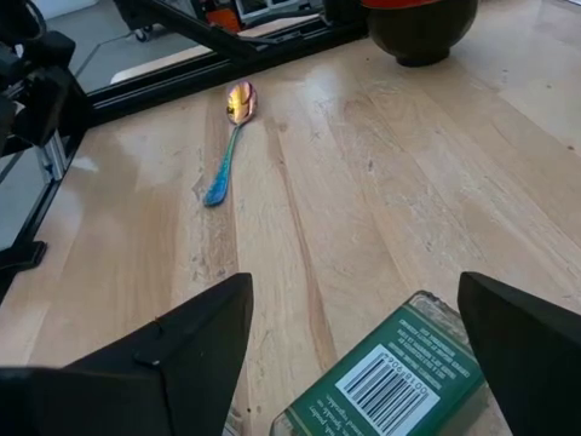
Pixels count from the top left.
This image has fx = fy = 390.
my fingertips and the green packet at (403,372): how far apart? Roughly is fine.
2 inches
